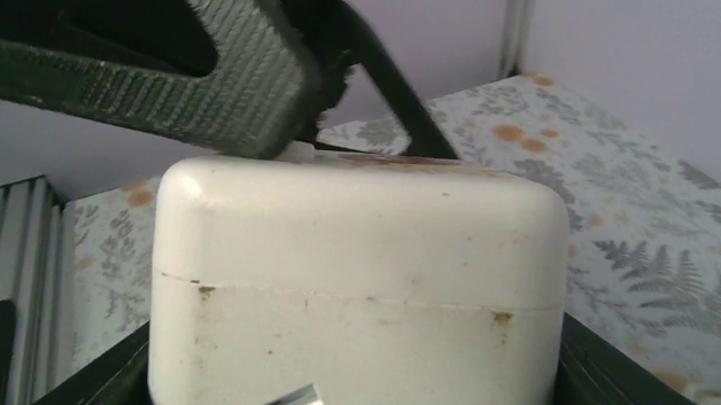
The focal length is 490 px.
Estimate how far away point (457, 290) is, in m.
0.062
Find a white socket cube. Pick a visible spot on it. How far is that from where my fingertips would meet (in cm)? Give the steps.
Where the fingertips would meet: at (351, 334), depth ≈ 9.5 cm
White socket cube: at (359, 259), depth ≈ 6.2 cm
Forward = object depth − fingertip depth = 6.2 − 9.5 = -3.3 cm
Right of the fingertips ≈ 0.0 cm
Down from the fingertips ≈ -2.1 cm
Total distance = √(forward² + right² + down²) = √((-3.3)² + 0.0² + (-2.1)²) = 3.9 cm
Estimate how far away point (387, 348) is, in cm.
6.3
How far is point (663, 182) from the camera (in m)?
0.571
